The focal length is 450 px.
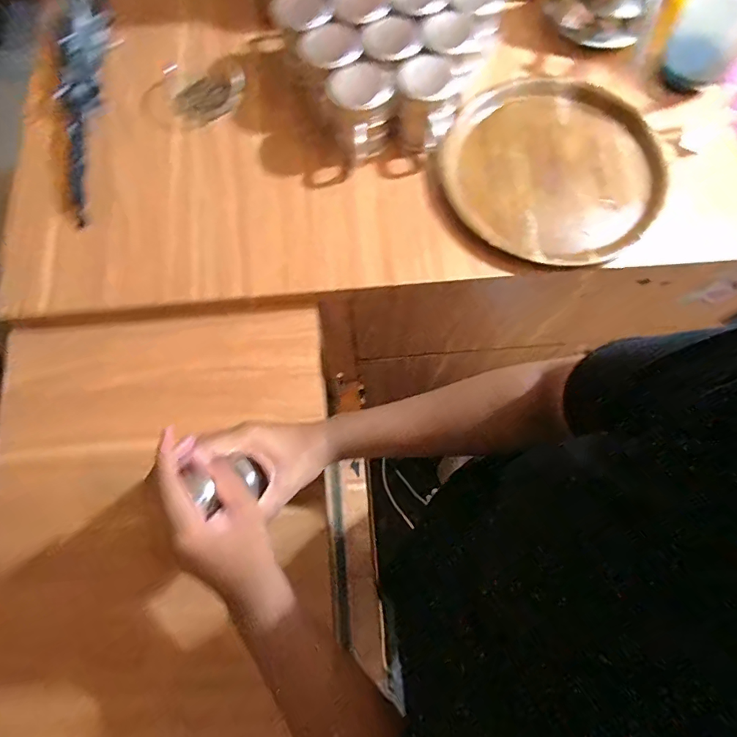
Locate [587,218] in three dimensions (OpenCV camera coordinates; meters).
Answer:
(0.294, -0.202, 0.607)

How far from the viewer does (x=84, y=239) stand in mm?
589

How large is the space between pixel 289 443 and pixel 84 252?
15.33 inches

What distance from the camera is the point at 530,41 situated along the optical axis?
2.333 ft

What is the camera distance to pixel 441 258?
576 mm

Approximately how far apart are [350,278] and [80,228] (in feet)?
1.186

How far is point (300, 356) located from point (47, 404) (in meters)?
0.305

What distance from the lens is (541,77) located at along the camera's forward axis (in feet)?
2.131

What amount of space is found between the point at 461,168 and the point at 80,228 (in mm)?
509

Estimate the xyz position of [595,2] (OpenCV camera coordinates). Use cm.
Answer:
(31.9, -51.4, 63.3)

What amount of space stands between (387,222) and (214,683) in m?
0.581

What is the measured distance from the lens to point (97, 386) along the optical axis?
1.819ft

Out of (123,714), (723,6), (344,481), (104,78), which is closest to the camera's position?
(123,714)

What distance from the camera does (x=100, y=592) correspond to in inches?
18.90

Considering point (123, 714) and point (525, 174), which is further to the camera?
point (525, 174)

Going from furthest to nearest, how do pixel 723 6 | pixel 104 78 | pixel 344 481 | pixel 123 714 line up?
pixel 344 481 → pixel 104 78 → pixel 723 6 → pixel 123 714

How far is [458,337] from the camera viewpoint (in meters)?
0.853

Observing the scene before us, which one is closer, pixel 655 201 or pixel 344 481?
pixel 655 201

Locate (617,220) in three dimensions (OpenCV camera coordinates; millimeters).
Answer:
(328, -194, 592)

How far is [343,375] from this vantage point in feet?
3.026

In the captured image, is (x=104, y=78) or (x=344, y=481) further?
(x=344, y=481)

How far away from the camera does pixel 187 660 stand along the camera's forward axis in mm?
491

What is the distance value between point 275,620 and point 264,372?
28.7cm
